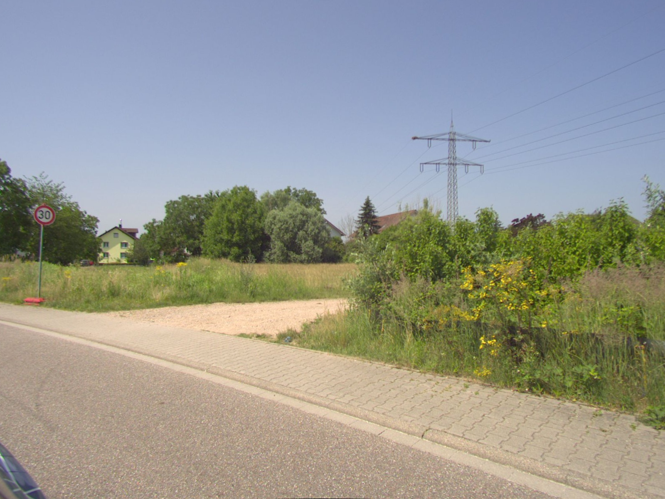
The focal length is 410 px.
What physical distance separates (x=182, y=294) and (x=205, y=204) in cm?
5381

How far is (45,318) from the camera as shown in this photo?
32.1 feet

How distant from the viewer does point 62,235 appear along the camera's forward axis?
61371 mm

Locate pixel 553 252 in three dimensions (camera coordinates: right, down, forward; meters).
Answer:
(3.29, 0.04, 6.21)

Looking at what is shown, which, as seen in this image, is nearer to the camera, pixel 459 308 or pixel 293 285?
pixel 459 308

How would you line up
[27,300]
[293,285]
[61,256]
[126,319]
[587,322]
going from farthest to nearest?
[61,256], [293,285], [27,300], [126,319], [587,322]

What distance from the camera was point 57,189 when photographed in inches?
2417

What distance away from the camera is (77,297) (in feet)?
40.1

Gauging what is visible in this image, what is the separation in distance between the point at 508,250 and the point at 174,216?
197 feet

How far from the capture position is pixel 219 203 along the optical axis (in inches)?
2131

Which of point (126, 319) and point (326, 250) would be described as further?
point (326, 250)

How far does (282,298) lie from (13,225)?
63.2m

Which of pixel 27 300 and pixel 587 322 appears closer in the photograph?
pixel 587 322

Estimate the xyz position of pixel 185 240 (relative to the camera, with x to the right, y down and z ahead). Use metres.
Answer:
(-21.77, -1.33, 61.13)

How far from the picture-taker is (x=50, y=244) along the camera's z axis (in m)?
60.0

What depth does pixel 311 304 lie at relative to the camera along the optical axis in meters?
13.1

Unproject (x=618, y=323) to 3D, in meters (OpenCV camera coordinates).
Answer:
(2.91, 0.73, 4.28)

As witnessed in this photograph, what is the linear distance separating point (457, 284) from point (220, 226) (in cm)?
5121

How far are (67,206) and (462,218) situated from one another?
267 ft

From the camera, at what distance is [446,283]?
617 centimetres

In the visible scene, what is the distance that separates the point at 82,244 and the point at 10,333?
236 feet

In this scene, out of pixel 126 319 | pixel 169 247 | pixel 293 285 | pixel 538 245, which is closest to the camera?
pixel 538 245

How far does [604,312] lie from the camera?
4.54 metres
